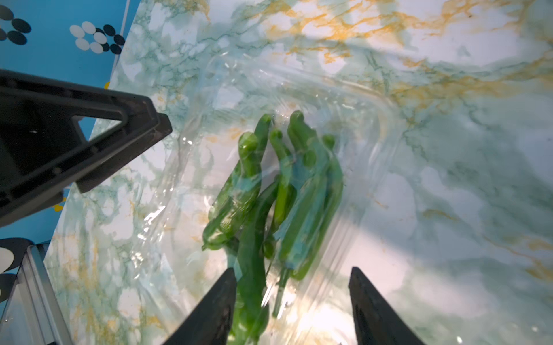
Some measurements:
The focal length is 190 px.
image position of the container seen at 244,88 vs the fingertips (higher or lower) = higher
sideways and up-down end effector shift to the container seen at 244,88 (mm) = left 46, up 68
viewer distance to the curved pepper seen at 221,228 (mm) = 144
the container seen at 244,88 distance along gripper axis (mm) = 157
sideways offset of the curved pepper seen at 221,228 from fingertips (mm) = left 49
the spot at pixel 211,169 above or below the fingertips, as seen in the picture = above
